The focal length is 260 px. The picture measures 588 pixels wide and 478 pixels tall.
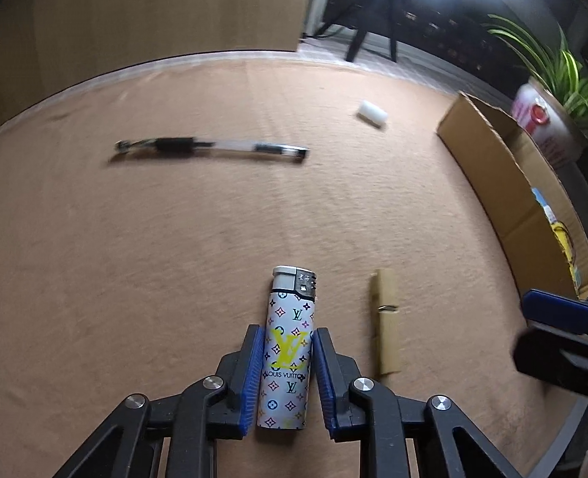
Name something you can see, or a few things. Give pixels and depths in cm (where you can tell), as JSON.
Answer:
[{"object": "white lighter", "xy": [287, 307], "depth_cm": 12.0}, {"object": "plant", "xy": [570, 74]}, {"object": "wooden clothespin", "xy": [386, 323], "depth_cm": 13.3}]

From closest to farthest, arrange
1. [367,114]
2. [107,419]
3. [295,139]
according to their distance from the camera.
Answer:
[107,419], [295,139], [367,114]

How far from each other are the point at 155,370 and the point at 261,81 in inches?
10.67

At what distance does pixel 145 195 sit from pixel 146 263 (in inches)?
1.98

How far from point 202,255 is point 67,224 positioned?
0.354 feet

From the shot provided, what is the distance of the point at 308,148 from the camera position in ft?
0.64

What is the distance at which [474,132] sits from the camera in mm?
202

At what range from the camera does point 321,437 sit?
10.2 cm

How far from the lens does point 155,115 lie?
0.623ft

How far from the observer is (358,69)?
0.31m

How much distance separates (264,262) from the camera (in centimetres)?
14.3

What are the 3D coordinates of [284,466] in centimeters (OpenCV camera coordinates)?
(-0.4, 11.1, 9.1)

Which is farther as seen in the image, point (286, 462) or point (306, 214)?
point (306, 214)

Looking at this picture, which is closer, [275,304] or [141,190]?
[275,304]

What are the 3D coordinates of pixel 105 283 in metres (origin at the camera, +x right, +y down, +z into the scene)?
(-0.108, 0.023, 0.119)

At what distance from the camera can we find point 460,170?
23.4cm

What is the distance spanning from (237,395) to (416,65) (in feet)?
2.03

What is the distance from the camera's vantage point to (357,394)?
2.73 inches
